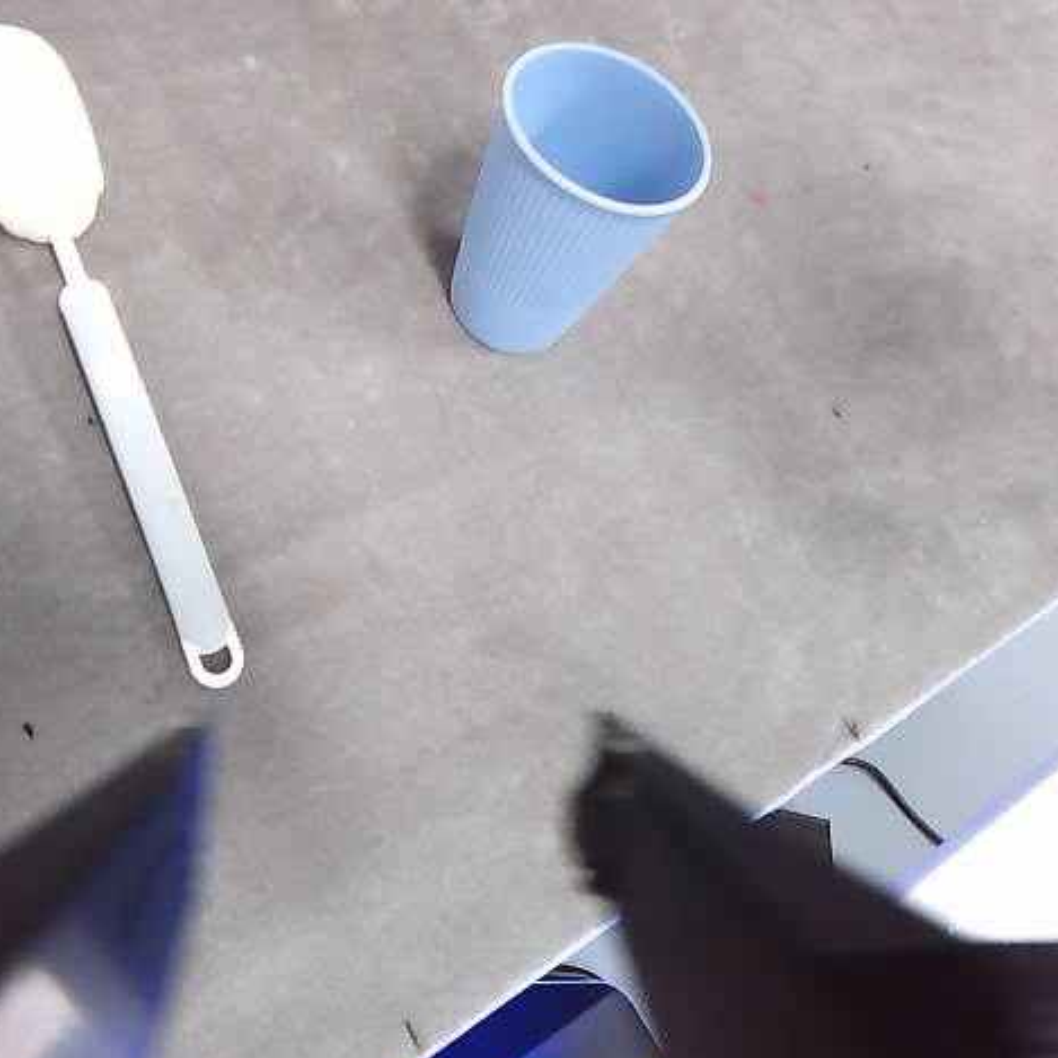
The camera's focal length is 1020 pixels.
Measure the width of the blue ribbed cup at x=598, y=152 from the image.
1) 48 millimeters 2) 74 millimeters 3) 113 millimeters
2
